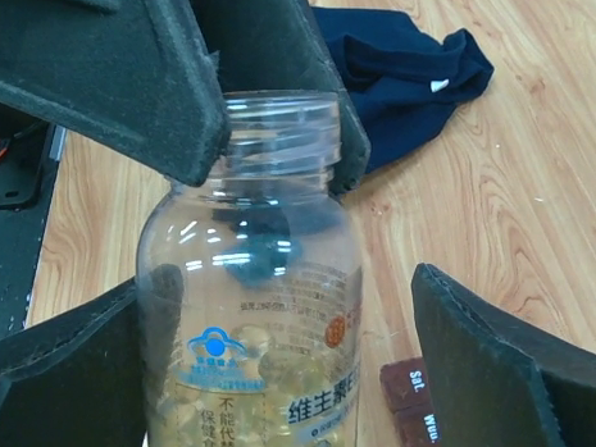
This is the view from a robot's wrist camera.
Give me the range from the camera to the point at <538, 140>.
[A] 744 mm
[B] 449 mm
Answer:
B
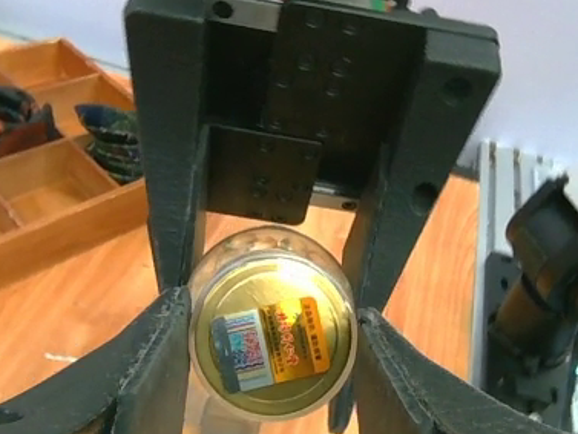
Give me the range from the camera to the point at <420, 83>.
[A] 89 mm
[B] 159 mm
Answer:
B
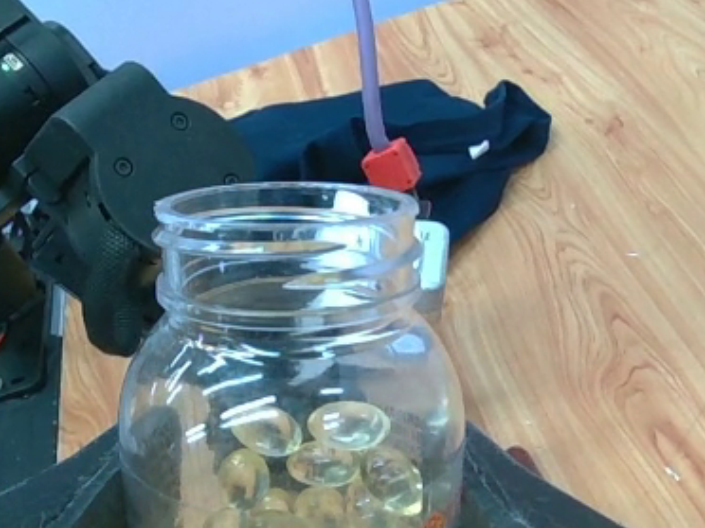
Give me the range from the camera to the point at <137, 131>.
[A] 247 mm
[B] 529 mm
Answer:
A
